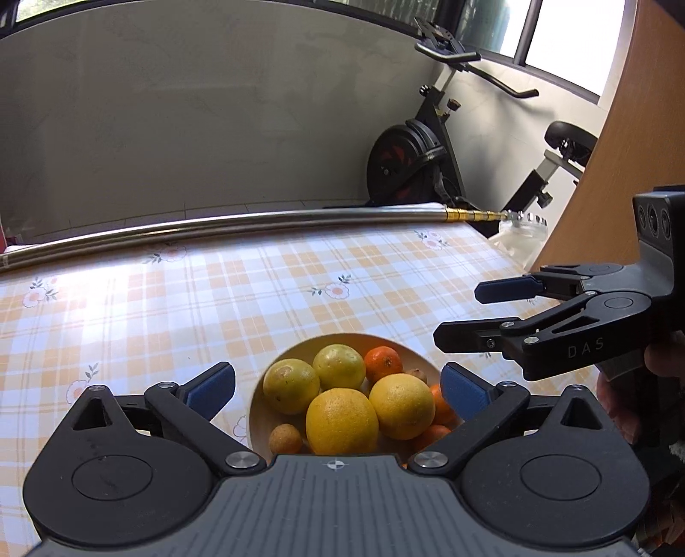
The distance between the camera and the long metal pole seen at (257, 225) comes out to 470 mm.
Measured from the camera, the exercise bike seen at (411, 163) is 1252 mm away.
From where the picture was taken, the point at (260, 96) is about 1170 mm away.
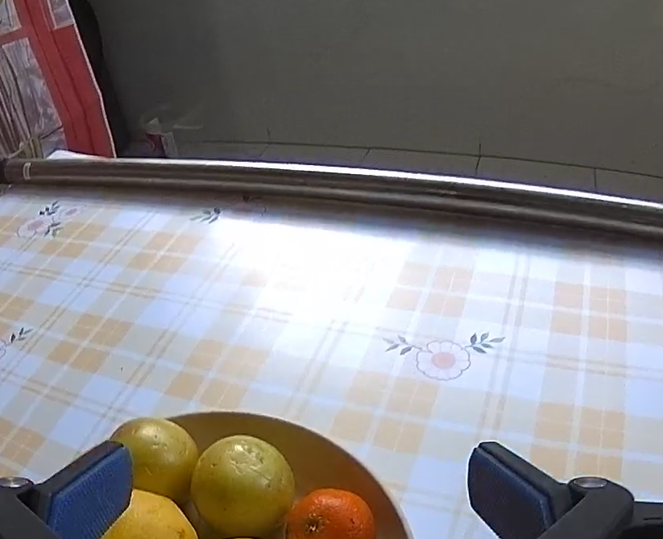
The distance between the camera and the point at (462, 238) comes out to 430 mm.
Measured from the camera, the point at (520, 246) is 414 mm away.
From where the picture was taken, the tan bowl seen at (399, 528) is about 233 mm away.
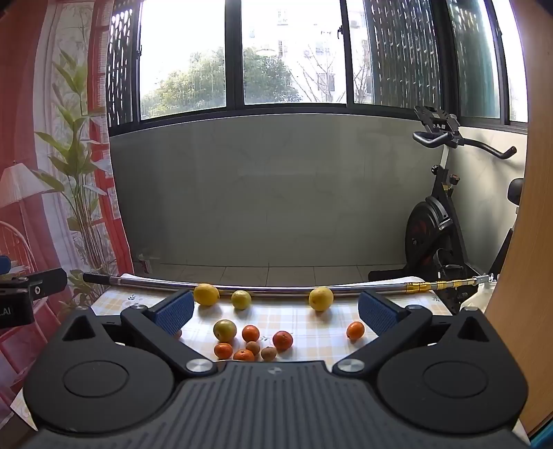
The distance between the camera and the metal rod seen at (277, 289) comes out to 623 mm.
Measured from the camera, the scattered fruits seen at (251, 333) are 475 mm away.
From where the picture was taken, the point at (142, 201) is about 1630 mm away.
